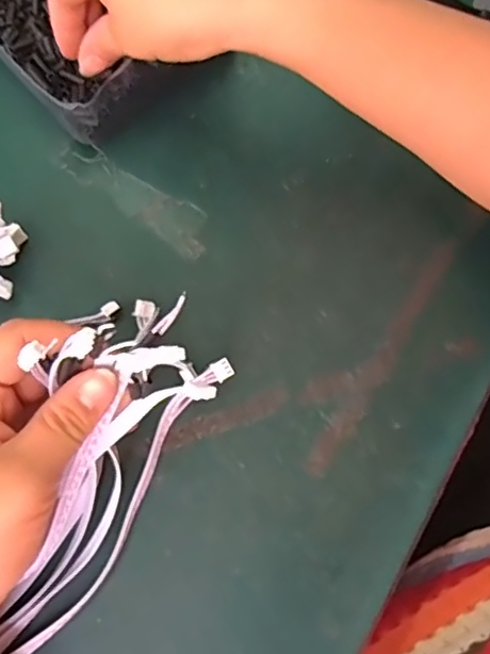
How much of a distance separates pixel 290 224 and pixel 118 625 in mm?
207

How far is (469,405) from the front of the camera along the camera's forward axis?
31.2cm

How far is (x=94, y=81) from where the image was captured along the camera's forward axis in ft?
1.082

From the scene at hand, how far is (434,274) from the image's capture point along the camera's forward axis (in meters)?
0.330

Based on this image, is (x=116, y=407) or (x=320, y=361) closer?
(x=116, y=407)

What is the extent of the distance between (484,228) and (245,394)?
0.149 metres

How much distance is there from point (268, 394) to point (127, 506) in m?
0.082

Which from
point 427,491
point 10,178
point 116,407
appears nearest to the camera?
point 116,407

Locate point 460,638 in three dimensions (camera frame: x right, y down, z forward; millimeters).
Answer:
(111, 160, 345)

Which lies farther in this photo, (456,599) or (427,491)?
(456,599)

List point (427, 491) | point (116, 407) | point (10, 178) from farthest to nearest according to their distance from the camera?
point (10, 178) → point (427, 491) → point (116, 407)

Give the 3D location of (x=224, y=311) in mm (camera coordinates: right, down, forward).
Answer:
(-11, -8, 319)

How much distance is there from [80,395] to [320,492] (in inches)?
4.70

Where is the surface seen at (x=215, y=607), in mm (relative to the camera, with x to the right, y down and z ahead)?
(-13, 121, 285)

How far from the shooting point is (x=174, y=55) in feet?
0.922

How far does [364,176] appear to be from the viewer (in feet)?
1.131

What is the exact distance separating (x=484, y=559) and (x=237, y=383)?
189 millimetres

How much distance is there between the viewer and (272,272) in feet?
1.075

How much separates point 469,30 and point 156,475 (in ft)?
0.782

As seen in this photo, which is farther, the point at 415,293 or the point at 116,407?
the point at 415,293

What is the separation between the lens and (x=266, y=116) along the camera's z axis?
0.357 m

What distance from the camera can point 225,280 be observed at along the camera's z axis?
322 mm

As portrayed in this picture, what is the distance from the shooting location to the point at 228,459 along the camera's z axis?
0.979 feet
